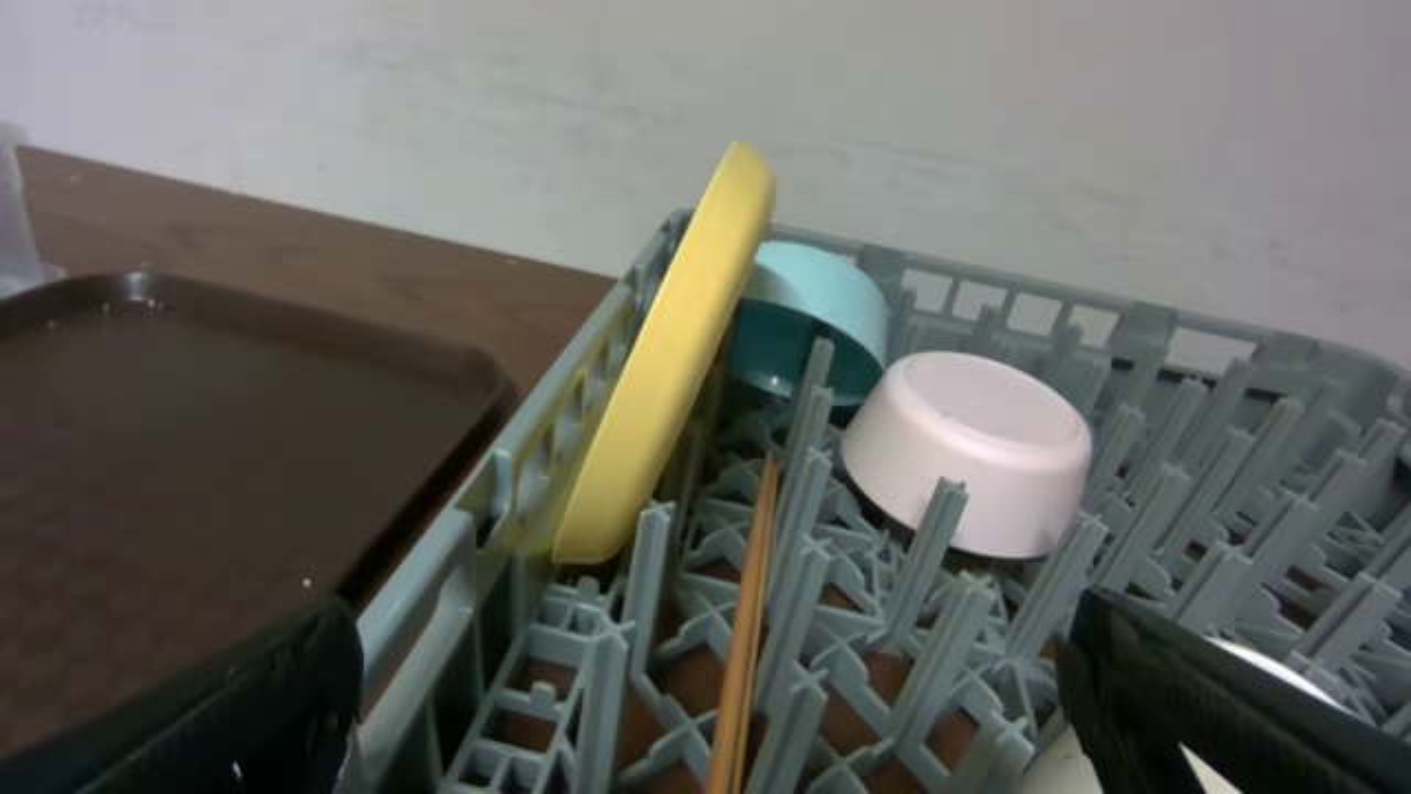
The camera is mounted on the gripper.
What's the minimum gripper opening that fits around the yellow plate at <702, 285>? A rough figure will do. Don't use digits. Twenty-four millimetres
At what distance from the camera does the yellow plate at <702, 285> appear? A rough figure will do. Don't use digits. Two hundred thirty-four millimetres
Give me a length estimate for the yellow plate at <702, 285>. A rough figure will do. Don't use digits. One hundred sixty-one millimetres
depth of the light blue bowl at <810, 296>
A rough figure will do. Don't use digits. Three hundred fifty-five millimetres
